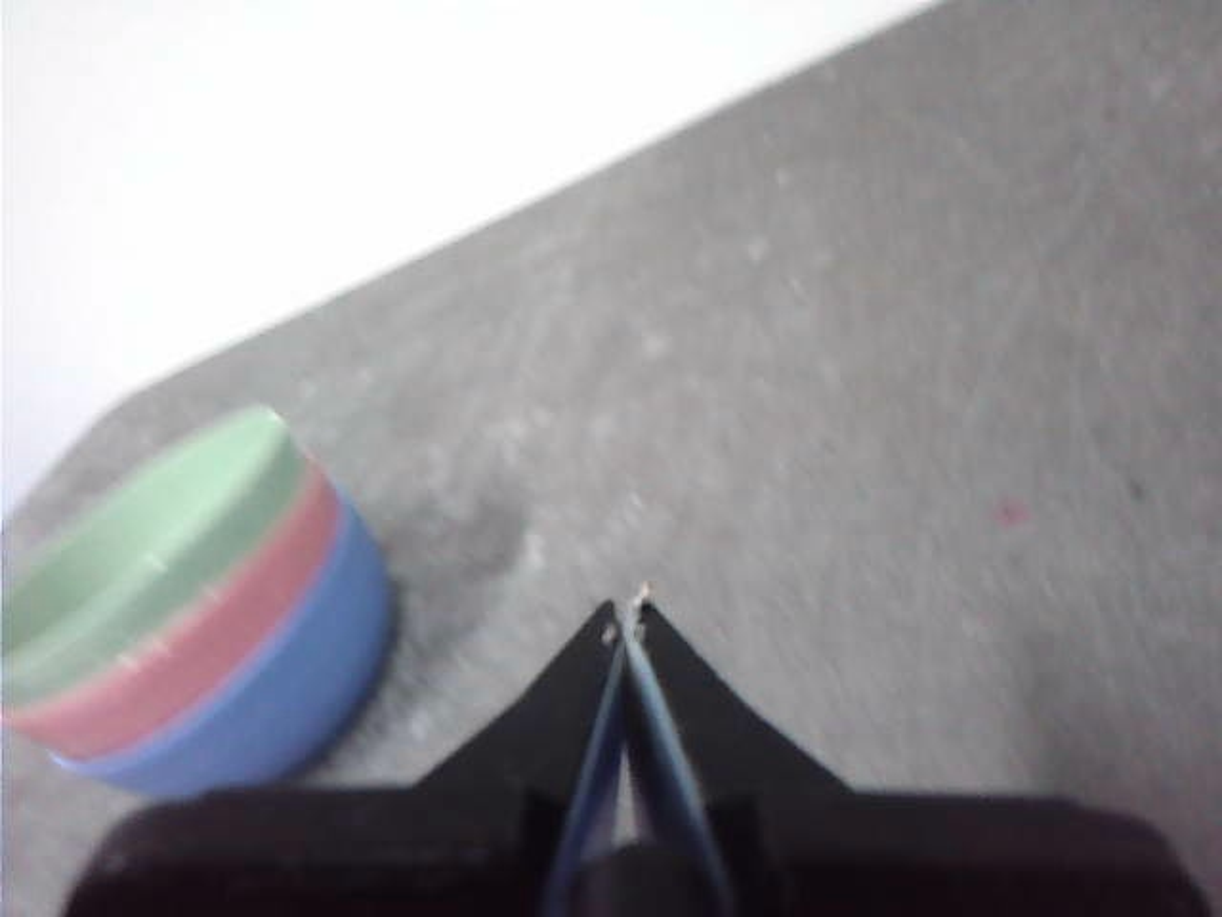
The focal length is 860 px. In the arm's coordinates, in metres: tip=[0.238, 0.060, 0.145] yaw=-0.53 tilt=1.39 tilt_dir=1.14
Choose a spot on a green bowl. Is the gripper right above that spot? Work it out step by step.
Green bowl: pixel (117, 602)
Spot straight below the gripper: below the image
Gap right in the image ≈ -0.192 m
Gap up in the image ≈ 0.110 m
Image right, in the arm's axes = (cos(yaw), sin(yaw)) = (cos(-0.53), sin(-0.53)) = (0.863, -0.506)
Image up, in the arm's axes = (-sin(yaw), cos(yaw)) = (0.506, 0.863)
Move = gap right × image right + gap up × image up = -0.192 × (0.863, -0.506) + 0.110 × (0.506, 0.863) = (-0.110, 0.192) m
New position = tip + move = (0.238, 0.060) + (-0.110, 0.192) = (0.128, 0.252) m
Length of the move = √((-0.110)² + 0.192²) = 0.221 m
Lined up (within 0.02 m)? 0.221 ≥ 0.02, so no
